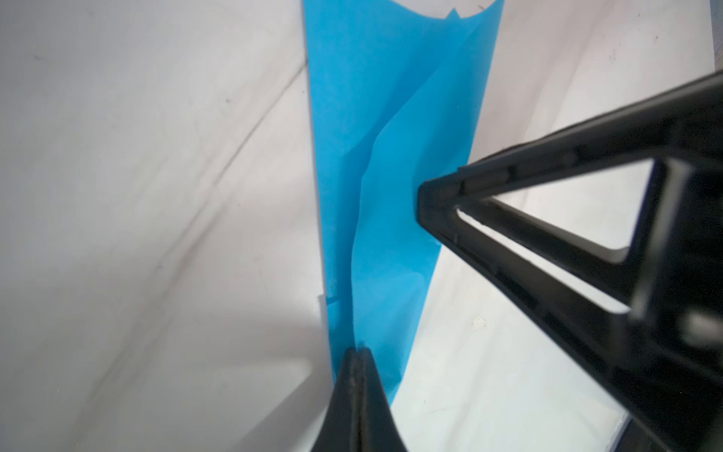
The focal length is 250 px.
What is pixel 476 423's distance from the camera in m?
0.13

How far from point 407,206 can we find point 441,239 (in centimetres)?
1.9

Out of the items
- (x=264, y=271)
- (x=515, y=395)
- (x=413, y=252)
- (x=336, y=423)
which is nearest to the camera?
(x=336, y=423)

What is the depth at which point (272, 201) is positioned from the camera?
0.08 metres

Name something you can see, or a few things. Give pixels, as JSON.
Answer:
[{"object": "paper", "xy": [391, 156]}]

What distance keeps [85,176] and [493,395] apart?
188 millimetres

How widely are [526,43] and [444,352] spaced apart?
6.24 inches

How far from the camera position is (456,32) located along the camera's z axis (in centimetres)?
10.8

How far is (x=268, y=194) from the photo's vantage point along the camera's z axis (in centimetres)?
8.2

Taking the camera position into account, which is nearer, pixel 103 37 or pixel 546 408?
pixel 103 37

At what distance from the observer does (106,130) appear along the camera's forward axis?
0.06 meters

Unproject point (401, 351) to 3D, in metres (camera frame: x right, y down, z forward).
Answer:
(0.018, 0.052, 0.106)

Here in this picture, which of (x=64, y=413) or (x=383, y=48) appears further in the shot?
(x=383, y=48)

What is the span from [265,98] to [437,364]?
0.411 feet

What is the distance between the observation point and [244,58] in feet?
0.25

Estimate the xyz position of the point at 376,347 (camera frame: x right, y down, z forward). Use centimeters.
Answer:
(0.7, 4.7, 10.1)

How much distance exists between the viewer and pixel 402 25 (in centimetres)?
9.8

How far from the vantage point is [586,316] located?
6.3 cm
